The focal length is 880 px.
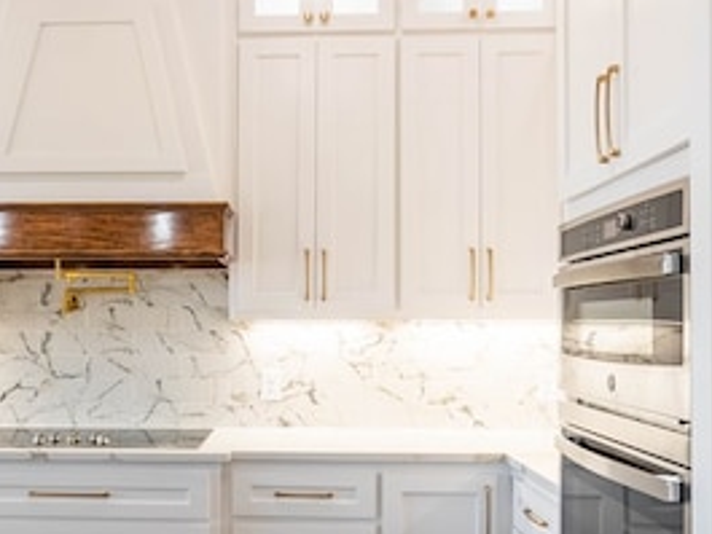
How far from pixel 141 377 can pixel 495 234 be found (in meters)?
1.45

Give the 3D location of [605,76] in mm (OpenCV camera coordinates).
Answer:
(499, -380, 1918)

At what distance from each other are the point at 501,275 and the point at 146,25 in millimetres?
1530

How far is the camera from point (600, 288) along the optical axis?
1939 mm

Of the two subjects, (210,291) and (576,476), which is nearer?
(576,476)

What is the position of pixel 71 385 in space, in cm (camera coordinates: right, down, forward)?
(-113, 47, 336)

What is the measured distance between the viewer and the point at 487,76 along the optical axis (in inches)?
129

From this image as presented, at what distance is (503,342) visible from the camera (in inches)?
137

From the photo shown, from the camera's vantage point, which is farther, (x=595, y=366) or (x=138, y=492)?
(x=138, y=492)

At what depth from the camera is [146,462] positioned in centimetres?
274

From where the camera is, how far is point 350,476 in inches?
114

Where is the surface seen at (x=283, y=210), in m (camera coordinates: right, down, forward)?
(-0.27, -0.20, 3.21)

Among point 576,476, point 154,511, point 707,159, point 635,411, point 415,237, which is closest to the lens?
point 707,159

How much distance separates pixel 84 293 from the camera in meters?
3.40

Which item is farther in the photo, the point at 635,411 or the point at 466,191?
the point at 466,191

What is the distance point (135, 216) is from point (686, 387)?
1.96 meters

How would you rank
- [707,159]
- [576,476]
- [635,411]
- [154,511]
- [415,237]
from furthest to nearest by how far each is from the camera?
[415,237]
[154,511]
[576,476]
[635,411]
[707,159]

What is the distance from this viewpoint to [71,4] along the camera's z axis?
10.2 feet

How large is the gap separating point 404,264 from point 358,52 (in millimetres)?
779

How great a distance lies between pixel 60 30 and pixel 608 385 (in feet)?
7.34

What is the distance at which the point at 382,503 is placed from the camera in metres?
2.88

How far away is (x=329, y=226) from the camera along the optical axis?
126 inches

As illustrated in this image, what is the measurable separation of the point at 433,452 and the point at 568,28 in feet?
4.54
